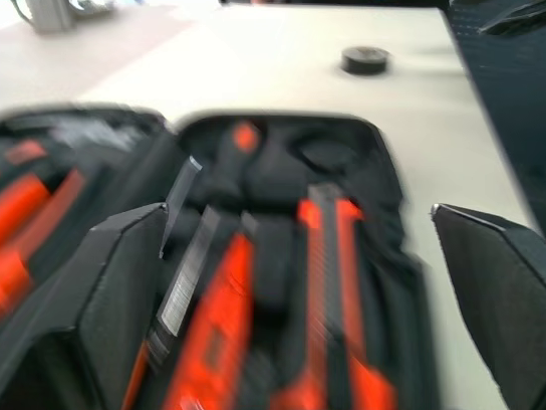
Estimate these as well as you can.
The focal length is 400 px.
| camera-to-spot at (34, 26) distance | 61.1 cm |
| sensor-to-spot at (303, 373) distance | 13.3 cm |
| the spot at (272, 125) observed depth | 28.0 cm |
